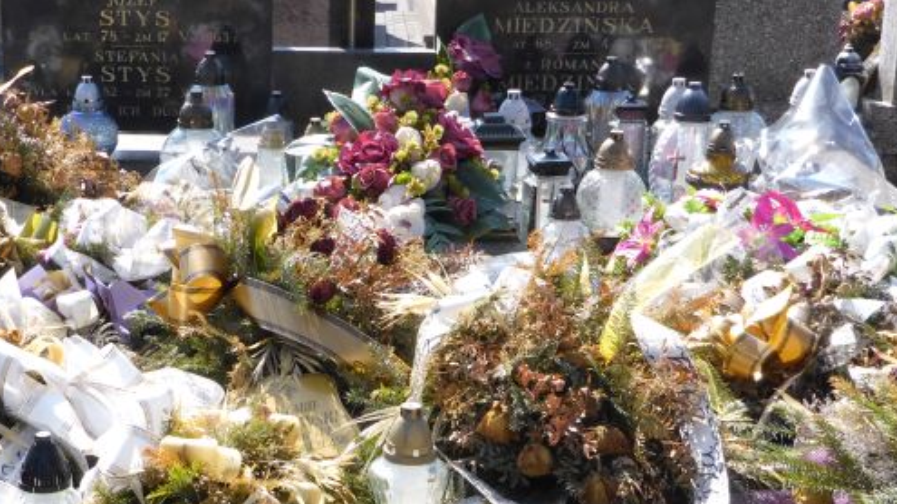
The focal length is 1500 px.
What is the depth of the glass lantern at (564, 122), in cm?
395.0
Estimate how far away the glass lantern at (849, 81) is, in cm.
430.0
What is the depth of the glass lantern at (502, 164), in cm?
355.0
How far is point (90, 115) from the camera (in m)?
4.026
